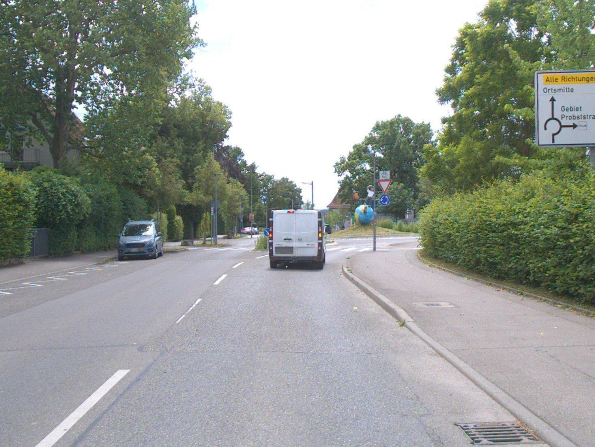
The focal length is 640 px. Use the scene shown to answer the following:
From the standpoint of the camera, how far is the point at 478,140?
2571 centimetres

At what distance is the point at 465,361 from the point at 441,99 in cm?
2063

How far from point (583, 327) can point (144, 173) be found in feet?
127

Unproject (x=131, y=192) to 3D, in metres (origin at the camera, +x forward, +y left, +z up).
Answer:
(42.41, 11.02, 1.95)

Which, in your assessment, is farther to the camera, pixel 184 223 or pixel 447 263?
pixel 184 223

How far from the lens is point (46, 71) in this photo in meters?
37.1

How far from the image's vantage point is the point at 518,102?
66.1ft

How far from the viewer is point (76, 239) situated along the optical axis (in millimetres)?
29716

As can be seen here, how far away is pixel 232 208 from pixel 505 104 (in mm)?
56829

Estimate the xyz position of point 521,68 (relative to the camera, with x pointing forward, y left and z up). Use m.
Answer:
(17.26, -6.12, 4.03)

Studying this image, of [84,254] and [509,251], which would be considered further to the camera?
[84,254]

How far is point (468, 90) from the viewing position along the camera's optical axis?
2213cm

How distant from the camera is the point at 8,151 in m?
41.6

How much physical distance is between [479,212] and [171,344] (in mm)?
10936

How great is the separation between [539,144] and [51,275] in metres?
15.7

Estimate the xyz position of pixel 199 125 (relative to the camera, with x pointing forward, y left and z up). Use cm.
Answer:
(7865, 1206, 1143)

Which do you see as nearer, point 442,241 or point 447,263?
point 447,263

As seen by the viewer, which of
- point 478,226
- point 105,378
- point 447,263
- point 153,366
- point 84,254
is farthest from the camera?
point 84,254

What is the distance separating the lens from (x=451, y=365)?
6.95 metres

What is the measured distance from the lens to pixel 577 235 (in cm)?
1099

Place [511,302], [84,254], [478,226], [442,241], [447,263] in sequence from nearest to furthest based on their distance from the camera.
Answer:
[511,302] < [478,226] < [447,263] < [442,241] < [84,254]

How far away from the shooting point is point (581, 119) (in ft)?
42.7

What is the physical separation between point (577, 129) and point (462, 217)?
505cm
